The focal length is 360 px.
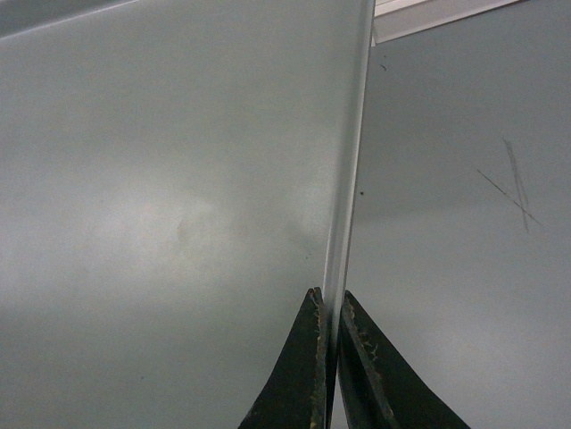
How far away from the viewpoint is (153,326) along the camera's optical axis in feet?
0.397

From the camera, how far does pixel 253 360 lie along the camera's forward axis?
0.107 m

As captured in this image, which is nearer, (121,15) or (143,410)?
(143,410)

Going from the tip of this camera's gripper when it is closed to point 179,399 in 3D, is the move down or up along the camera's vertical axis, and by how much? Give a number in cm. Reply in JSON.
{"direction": "down", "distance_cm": 3.3}

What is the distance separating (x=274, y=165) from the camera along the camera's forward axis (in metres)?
0.124

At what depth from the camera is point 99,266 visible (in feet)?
0.445

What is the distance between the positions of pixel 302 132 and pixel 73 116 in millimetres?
115

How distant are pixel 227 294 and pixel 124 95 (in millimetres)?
106

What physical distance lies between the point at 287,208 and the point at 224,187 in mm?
26

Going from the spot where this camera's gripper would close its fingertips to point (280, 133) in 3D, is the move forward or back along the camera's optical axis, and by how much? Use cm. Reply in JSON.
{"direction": "forward", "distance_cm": 2.6}

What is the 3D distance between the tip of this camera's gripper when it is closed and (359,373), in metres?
0.030

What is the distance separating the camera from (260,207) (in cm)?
12.1

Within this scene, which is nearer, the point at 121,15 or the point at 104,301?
the point at 104,301

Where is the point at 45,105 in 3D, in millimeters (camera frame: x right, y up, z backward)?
(-123, 57, -176)

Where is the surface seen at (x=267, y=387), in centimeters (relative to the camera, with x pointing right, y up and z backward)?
(-0.5, -3.0, -6.6)

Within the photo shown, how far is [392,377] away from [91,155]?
0.490 feet

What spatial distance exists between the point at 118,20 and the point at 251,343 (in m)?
0.167

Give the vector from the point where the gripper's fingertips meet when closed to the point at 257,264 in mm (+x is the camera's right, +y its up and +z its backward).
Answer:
(-20, 9, -14)

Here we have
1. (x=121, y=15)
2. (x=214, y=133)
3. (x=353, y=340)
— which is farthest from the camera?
(x=121, y=15)

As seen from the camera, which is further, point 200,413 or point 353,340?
point 200,413

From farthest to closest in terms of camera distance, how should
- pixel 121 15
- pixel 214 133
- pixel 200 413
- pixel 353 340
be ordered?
pixel 121 15 > pixel 214 133 > pixel 200 413 > pixel 353 340

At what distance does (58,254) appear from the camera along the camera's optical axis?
0.145 m

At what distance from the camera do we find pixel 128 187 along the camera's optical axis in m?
0.142

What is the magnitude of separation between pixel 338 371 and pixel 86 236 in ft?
0.368

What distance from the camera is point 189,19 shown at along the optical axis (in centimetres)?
15.9

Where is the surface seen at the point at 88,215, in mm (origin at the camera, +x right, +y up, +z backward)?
(-83, 2, -145)

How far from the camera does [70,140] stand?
0.163 m
